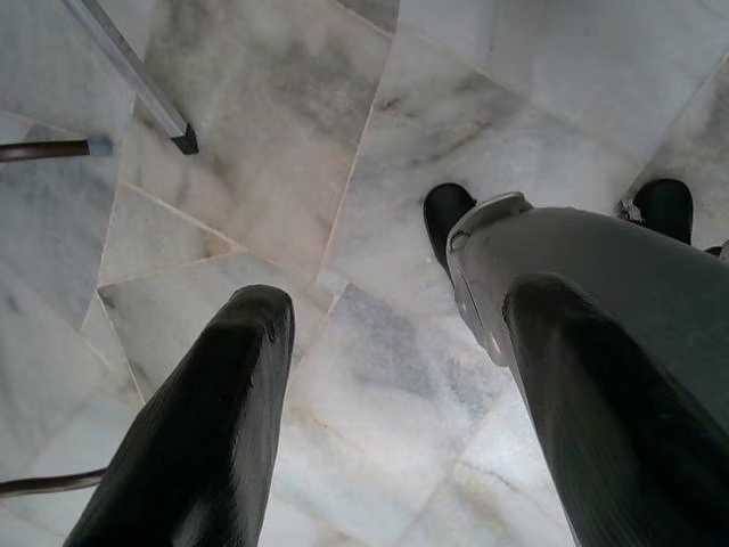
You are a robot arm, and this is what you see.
Operator: What distance separates the marble floor at (343, 172) from the camera, in centimeters? Round it. Return JSON.
Robot: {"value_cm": 61}
Operator: Camera distance of the spot at (378, 73), in centimeters? Round it. Return JSON.
Robot: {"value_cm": 58}
Operator: Can you tell how much farther the camera is from the spot at (210, 143) than from the spot at (237, 375), in centimeters? Round it. Return JSON.
Robot: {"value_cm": 56}
Operator: Find the depth of the spot at (370, 365). I need it in centimeters. Round it. Return JSON.
Robot: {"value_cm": 65}
Operator: the spot at (582, 84) or the spot at (19, 140) nearer to camera
Return JSON.
Robot: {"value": "spot at (582, 84)"}
Operator: Quick one: depth of the spot at (396, 163), in centimeters? Round it. Return JSON.
Robot: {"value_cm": 60}
